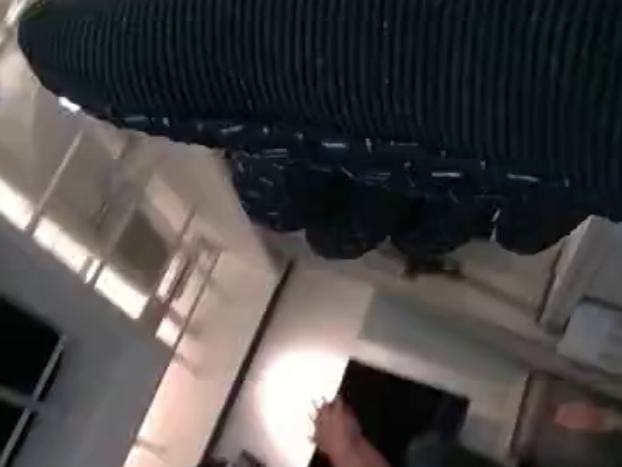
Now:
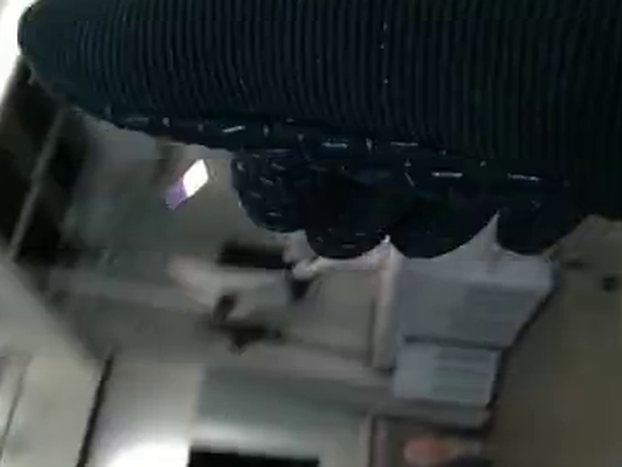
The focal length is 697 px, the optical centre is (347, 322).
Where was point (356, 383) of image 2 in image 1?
[523, 334]
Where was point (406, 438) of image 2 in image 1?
[562, 399]
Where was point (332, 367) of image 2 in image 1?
[501, 313]
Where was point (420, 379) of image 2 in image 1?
[590, 343]
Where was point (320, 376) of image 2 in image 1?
[487, 319]
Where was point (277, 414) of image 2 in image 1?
[437, 347]
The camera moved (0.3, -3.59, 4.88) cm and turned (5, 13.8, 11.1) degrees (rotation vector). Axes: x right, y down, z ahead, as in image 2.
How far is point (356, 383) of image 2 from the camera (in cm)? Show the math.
In image 1: (523, 334)
Lens distortion: small
Corrected for the turn = (523, 334) rotated by (-5, -13.8, -11.1) degrees = (358, 376)
Parallax in y = 376 - 383 = -7 px, too small to triangulate
Estimated depth ≈ 416.2 cm
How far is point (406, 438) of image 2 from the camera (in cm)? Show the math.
In image 1: (562, 399)
Lens distortion: small
Corrected for the turn = (562, 399) rotated by (-5, -13.8, -11.1) degrees = (406, 431)
Parallax in y = 431 - 438 = -7 px, too small to triangulate
Estimated depth ≈ 413.4 cm
